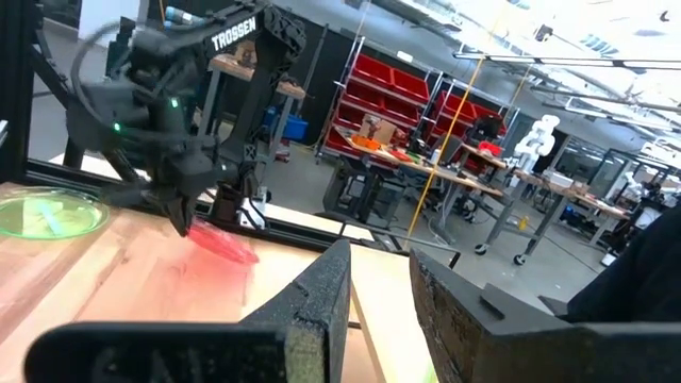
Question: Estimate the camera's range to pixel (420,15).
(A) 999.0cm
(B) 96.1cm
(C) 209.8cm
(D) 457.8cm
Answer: (D)

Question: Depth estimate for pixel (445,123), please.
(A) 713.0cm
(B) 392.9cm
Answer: (B)

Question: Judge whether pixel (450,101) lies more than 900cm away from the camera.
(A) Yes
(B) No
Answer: (B)

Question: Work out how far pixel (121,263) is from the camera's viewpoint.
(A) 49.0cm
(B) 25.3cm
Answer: (A)

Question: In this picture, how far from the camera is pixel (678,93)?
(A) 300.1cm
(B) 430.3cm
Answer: (B)

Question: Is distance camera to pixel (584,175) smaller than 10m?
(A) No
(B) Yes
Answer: (B)

